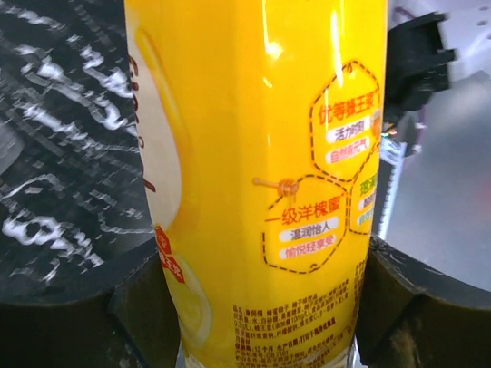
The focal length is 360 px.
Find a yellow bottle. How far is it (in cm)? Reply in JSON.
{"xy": [258, 54], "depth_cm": 5.7}
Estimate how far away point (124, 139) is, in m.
0.362
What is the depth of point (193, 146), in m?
0.066
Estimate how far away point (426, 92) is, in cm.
39.7
